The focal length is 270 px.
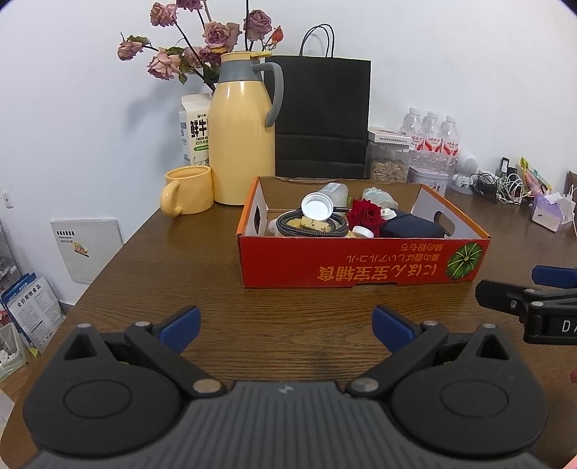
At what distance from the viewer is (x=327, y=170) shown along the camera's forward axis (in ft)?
2.106

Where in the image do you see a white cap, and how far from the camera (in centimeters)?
(317, 206), 35.3 centimeters

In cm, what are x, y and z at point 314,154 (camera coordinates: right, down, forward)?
(6.8, -21.0, 62.7)

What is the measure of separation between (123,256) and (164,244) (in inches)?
2.85

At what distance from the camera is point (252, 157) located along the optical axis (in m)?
0.496

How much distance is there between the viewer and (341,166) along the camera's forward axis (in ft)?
2.086

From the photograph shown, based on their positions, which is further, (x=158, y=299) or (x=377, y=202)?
(x=377, y=202)

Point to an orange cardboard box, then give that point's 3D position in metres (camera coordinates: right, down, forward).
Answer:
(361, 265), at (0.084, 0.028, 0.296)

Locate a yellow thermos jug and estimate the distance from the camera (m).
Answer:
(242, 137), 0.474 m

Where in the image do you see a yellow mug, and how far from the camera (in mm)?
(188, 191), 479 mm

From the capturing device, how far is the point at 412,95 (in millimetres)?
634

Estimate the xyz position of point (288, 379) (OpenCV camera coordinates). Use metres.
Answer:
(0.002, 0.118, 0.209)

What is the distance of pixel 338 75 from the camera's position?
53.4 centimetres

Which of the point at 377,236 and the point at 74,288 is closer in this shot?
the point at 377,236

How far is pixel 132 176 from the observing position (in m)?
0.770

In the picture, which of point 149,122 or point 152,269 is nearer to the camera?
point 152,269

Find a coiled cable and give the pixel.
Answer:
(310, 231)

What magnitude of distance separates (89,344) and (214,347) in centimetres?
17.8

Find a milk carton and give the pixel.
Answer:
[195,126]

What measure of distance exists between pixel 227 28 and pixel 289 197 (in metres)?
0.377

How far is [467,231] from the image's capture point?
0.334m

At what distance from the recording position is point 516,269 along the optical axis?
340 mm

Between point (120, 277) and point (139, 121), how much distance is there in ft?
1.953
